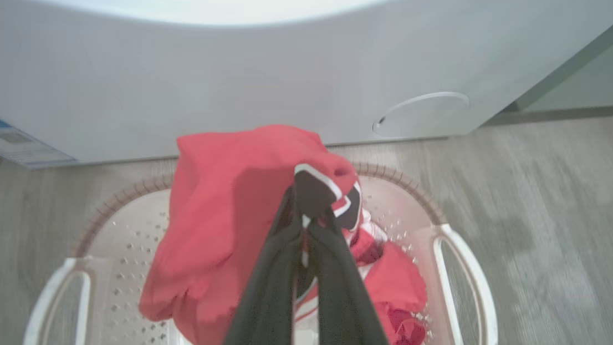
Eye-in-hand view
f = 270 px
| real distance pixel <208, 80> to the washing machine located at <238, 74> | 2.7 cm. |
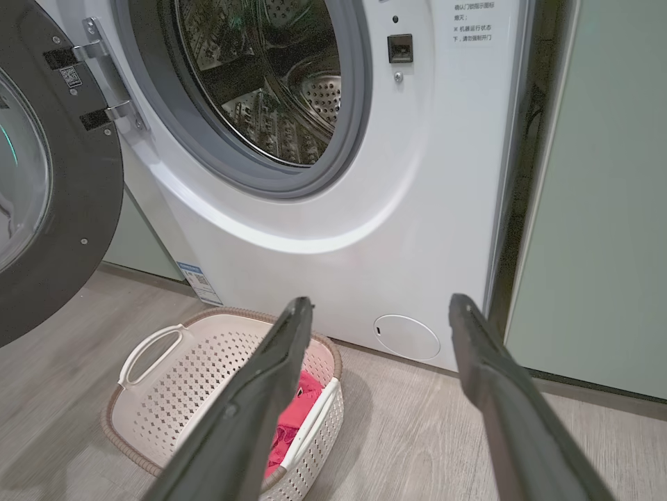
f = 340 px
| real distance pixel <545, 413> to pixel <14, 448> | 90.8 cm. |
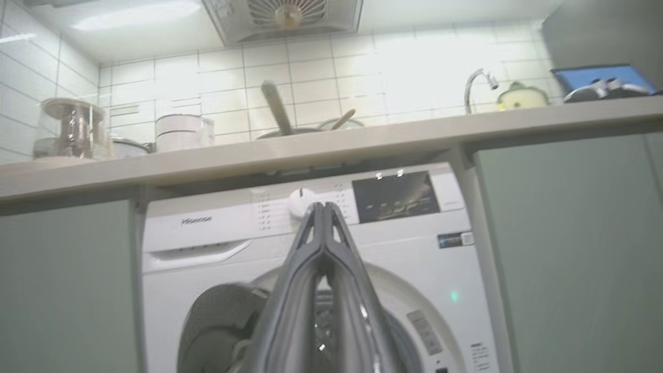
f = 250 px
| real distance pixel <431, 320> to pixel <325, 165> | 32.6 cm. |
